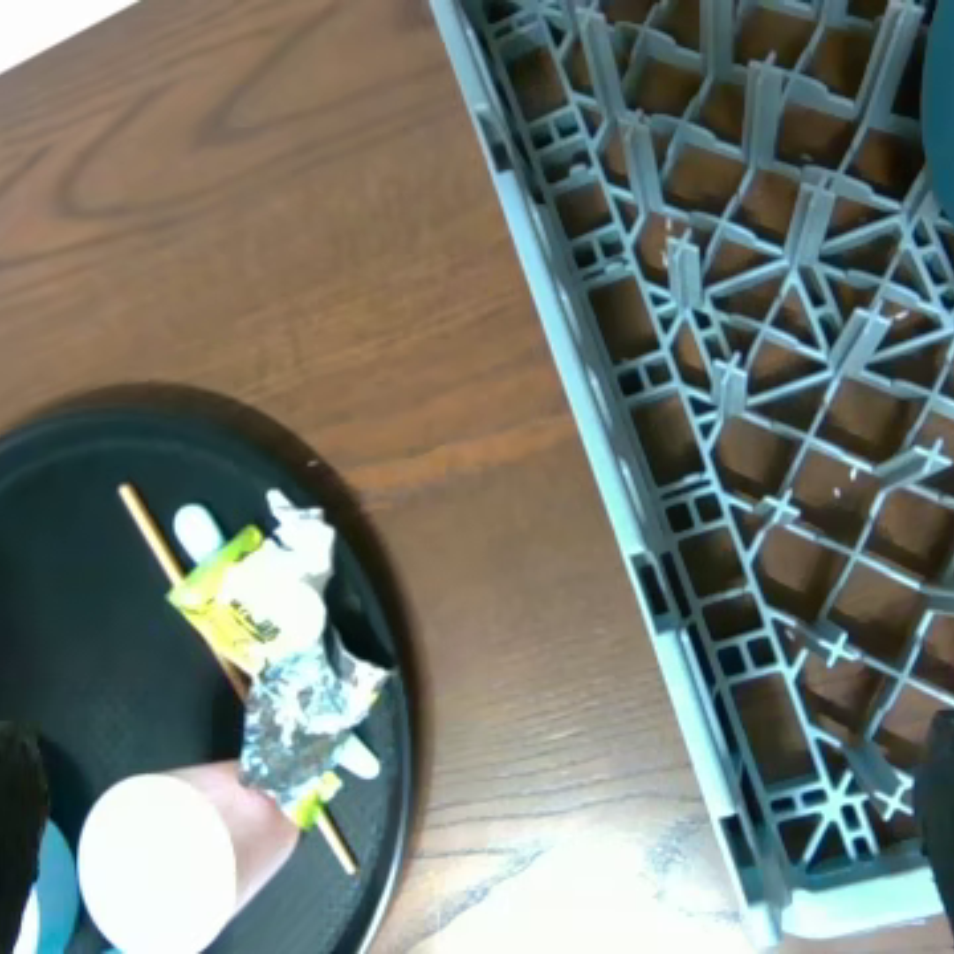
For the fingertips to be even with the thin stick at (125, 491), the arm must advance 14.1 inches.
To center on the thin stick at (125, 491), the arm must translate left.
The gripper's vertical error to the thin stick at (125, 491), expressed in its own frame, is 5.4 inches down.
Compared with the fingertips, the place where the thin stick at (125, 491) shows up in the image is higher.
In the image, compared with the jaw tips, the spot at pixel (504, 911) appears lower.
